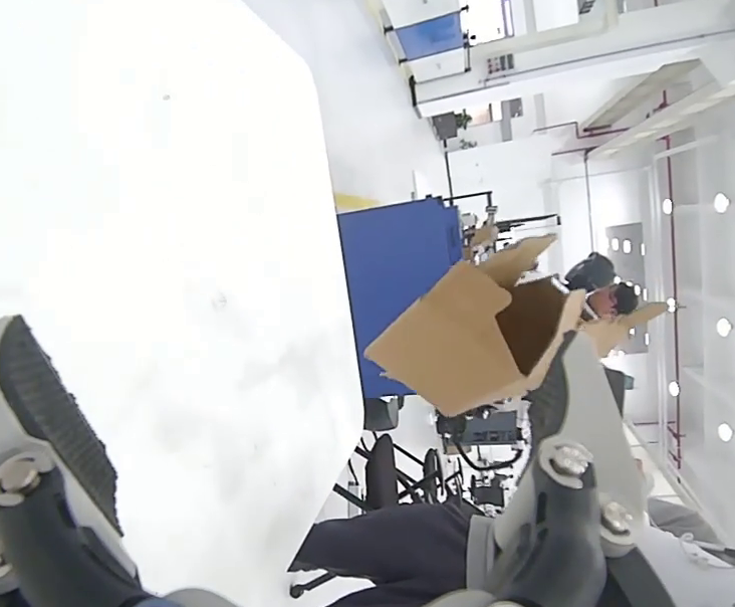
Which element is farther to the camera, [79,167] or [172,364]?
[172,364]

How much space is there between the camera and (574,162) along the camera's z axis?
6924 mm

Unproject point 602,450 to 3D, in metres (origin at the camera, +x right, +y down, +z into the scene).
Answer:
(0.046, 0.029, 0.095)

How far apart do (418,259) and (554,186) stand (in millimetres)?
6123

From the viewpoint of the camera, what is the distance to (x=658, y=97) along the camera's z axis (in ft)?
21.916

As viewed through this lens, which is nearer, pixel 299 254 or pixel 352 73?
pixel 299 254

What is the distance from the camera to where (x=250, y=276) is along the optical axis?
1.546ft

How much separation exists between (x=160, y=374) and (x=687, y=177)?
775.5 cm

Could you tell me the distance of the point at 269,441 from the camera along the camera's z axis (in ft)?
1.546

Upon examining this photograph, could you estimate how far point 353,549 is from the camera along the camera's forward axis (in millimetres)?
1150

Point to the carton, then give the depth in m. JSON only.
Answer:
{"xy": [481, 337], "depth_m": 0.290}

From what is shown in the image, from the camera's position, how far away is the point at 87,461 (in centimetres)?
8.0

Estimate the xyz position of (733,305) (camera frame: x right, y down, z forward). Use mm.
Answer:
(4448, 17, 6041)

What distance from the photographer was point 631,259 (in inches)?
273.67

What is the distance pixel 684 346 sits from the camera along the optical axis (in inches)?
270.42

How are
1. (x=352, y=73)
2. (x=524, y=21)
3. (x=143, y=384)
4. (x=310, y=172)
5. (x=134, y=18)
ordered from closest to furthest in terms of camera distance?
(x=143, y=384)
(x=134, y=18)
(x=310, y=172)
(x=352, y=73)
(x=524, y=21)

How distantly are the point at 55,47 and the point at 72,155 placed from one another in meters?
0.062

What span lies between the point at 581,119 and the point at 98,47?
25.071 feet
